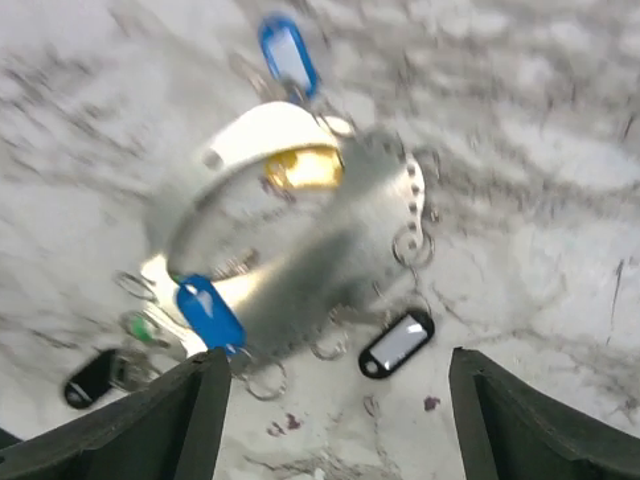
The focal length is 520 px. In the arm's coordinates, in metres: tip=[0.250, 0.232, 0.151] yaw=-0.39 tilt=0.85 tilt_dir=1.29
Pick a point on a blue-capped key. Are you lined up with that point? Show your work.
Blue-capped key: at (201, 304)
Where the gripper would land if lowered straight down: (377, 322)
Offset right in the picture ~ -0.094 m
Offset up in the picture ~ 0.011 m
Picture right, in the arm's axes = (cos(yaw), sin(yaw)) = (cos(-0.39), sin(-0.39)) = (0.925, -0.380)
Picture up, in the arm's axes = (-sin(yaw), cos(yaw)) = (0.380, 0.925)
Move = offset right * picture right + offset up * picture up = -0.094 * (0.925, -0.380) + 0.011 * (0.380, 0.925) = (-0.083, 0.046) m
New position = tip + move = (0.250, 0.232) + (-0.083, 0.046) = (0.167, 0.278) m
Distance to move = sqrt((-0.083)**2 + 0.046**2) = 0.095 m
Lined up (within 0.02 m)? 0.095 >= 0.02, so no
